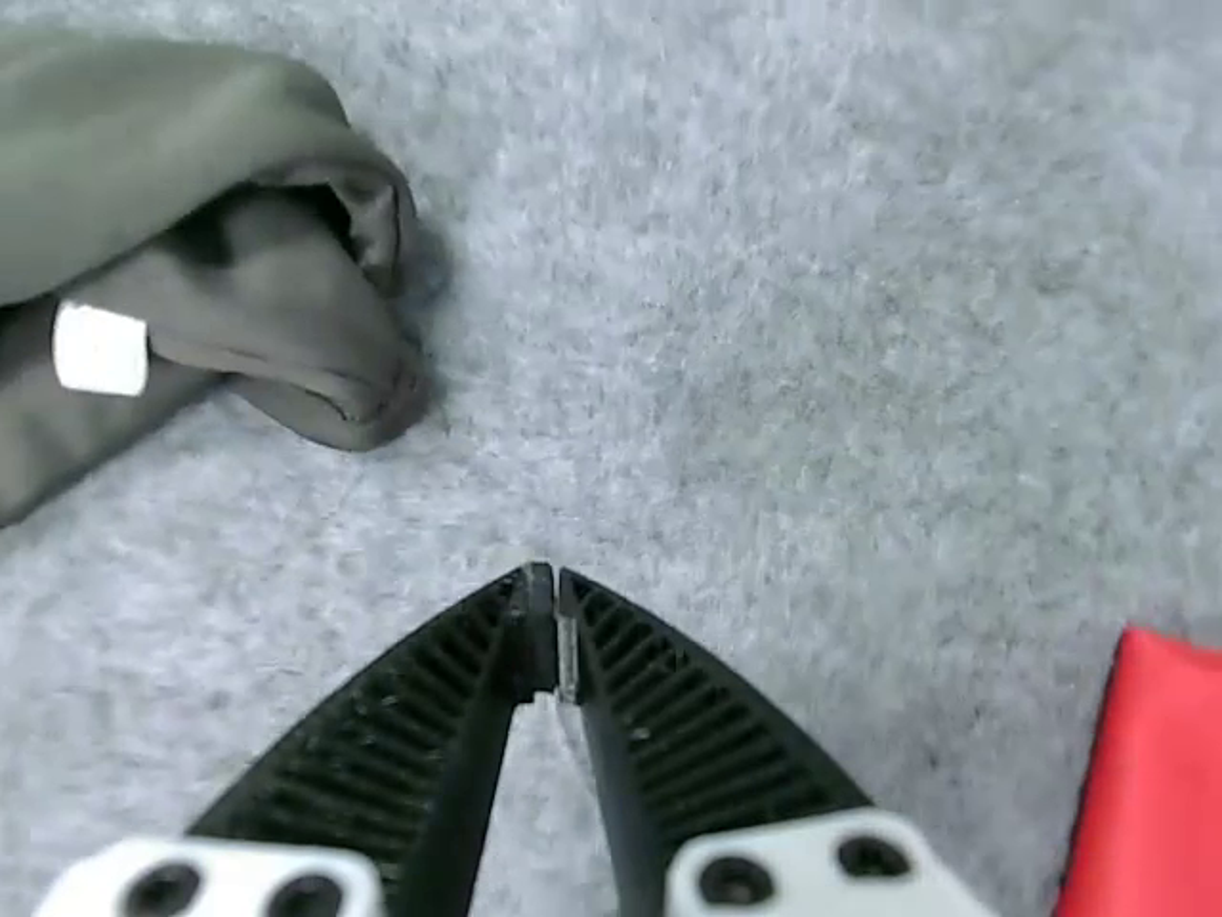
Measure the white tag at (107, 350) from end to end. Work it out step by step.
Physical size ≈ 1.6 cm
Opposite edges: (53, 341), (147, 357)
Size in pixels = sqrt((147 - 53)^2 + (357 - 341)^2) = 95 px
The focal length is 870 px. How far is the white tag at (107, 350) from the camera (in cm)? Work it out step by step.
Depth = focal length * physical size / size in pixels = 870 * 1.6 / 95 = 14.7 cm
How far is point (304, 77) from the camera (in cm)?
14.6
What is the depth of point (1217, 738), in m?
0.183
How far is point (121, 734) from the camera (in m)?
0.177
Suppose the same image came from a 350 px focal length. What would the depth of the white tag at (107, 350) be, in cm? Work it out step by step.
Depth = focal length * physical size / size in pixels = 350 * 1.6 / 95 = 5.9 cm
